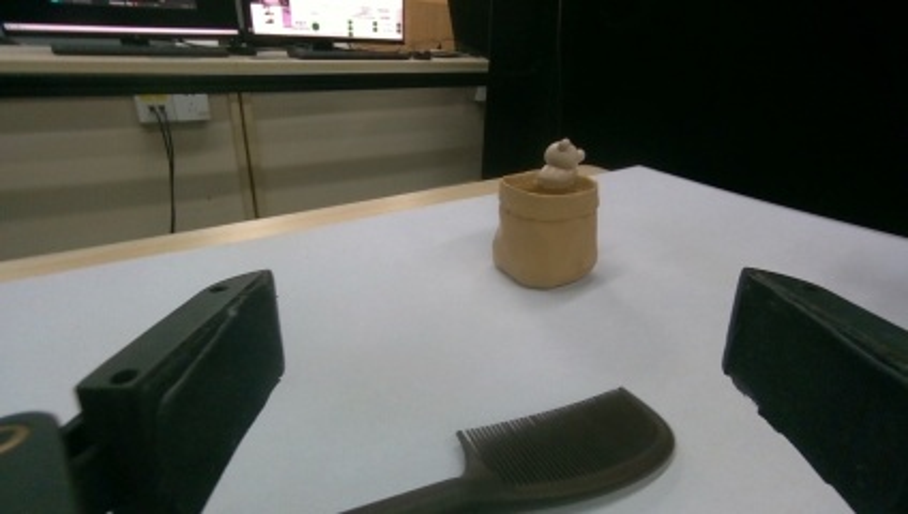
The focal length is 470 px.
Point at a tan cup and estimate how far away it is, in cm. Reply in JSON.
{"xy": [542, 247], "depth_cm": 34.5}
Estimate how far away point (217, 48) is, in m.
1.475
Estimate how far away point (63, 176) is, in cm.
114.1
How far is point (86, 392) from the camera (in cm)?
5.4
